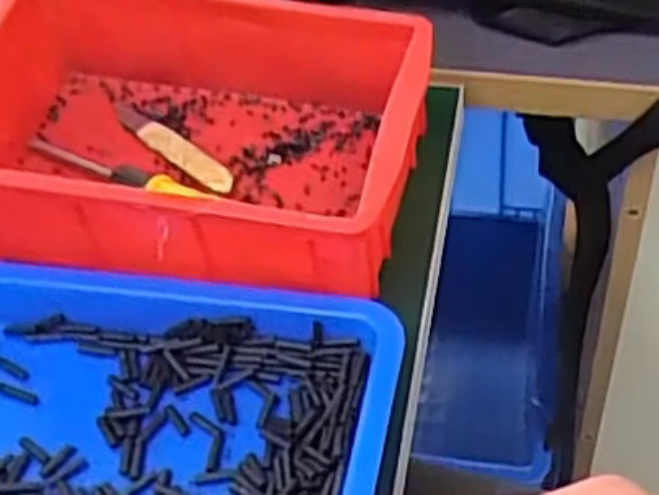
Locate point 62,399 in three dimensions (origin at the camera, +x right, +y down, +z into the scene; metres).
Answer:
(-0.102, 0.061, 0.420)

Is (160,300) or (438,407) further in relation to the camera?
(438,407)

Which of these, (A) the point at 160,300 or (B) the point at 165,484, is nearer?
(B) the point at 165,484

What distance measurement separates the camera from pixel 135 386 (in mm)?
420

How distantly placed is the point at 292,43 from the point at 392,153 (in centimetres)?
11.2

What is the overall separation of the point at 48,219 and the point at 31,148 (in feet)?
0.291

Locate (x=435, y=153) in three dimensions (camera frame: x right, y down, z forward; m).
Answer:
(0.054, -0.046, 0.506)

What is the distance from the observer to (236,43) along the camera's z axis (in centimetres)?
51.2

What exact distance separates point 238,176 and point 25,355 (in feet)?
0.408

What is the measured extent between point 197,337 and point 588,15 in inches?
10.71

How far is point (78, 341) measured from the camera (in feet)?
1.439

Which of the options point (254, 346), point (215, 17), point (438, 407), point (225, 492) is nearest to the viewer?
point (225, 492)

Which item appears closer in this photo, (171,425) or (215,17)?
(171,425)

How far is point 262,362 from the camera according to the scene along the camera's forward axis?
0.418m

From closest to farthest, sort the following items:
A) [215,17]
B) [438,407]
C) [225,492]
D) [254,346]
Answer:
[225,492], [254,346], [215,17], [438,407]

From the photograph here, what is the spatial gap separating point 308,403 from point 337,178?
0.130 meters

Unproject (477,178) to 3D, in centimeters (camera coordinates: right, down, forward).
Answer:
(18.3, -8.4, 123.4)

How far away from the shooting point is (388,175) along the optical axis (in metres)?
0.407

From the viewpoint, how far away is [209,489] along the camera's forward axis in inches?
15.04

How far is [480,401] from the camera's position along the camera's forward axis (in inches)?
46.29

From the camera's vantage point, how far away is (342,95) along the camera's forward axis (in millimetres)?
520

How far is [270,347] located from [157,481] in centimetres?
6.9

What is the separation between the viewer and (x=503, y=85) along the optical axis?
52.8 cm
